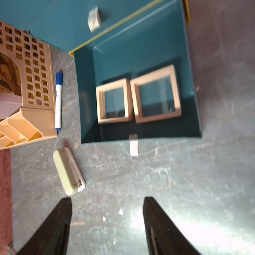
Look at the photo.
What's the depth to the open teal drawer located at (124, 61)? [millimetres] 272 mm
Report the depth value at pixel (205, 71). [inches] 8.7 in
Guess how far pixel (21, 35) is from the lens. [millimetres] 321 mm
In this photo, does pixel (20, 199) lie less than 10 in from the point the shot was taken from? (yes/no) no
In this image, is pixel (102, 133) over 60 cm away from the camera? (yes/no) no
